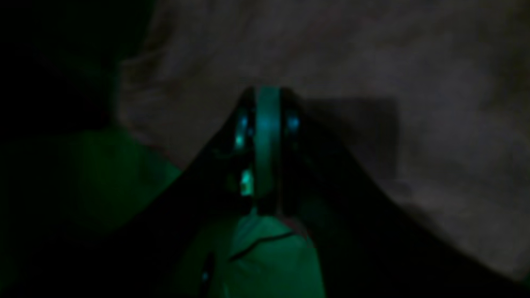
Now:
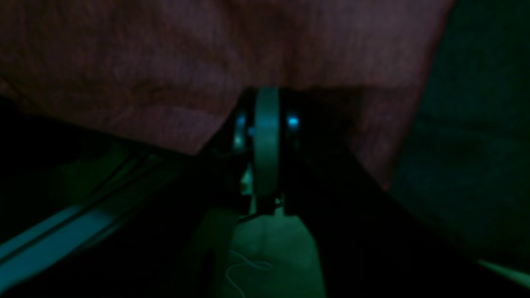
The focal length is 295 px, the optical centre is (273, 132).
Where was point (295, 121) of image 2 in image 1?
on the gripper
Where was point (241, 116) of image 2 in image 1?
on the gripper
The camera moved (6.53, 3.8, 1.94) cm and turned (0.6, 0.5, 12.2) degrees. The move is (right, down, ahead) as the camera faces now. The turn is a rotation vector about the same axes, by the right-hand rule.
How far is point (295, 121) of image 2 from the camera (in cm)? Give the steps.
Same point in image 1: it moves with the camera, so can't triangulate
Depth by eye ≈ 8.7 cm
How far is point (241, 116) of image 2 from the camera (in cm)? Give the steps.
Same point in image 1: it moves with the camera, so can't triangulate
Depth by eye ≈ 8.8 cm
